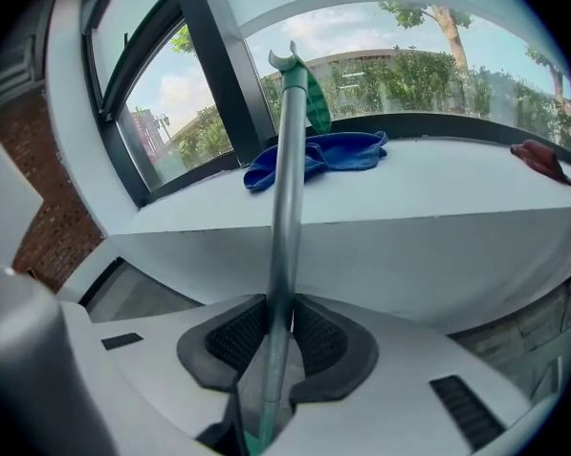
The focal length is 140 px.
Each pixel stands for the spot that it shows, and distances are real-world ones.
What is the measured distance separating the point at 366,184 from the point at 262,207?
100 mm

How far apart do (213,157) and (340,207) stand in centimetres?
55.6

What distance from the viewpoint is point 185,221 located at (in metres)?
0.181

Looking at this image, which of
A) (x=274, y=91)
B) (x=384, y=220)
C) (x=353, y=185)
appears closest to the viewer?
(x=384, y=220)

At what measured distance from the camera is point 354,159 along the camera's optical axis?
0.163m

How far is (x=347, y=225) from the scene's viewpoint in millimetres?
85

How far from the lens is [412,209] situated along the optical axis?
7.3 cm

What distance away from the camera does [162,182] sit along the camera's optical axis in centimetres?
65.8

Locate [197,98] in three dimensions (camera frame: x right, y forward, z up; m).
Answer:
(-0.302, 0.339, 0.442)

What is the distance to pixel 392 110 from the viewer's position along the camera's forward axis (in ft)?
0.806

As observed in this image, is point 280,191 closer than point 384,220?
No

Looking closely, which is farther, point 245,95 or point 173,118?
point 173,118

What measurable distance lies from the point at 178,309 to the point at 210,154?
666 mm

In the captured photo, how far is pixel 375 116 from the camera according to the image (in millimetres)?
222

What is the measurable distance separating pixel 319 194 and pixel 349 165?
0.228ft

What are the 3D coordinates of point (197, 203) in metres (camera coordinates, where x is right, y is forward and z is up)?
(-0.160, 0.234, 0.044)

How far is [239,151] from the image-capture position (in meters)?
0.323

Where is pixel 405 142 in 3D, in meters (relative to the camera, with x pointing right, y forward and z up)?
(0.228, 0.201, 0.158)

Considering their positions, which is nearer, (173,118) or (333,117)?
(333,117)

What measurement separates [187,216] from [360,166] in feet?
0.803

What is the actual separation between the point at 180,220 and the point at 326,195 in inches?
8.37

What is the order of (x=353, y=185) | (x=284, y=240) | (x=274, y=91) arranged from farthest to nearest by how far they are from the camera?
(x=274, y=91) > (x=353, y=185) > (x=284, y=240)

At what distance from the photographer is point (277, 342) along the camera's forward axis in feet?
0.323
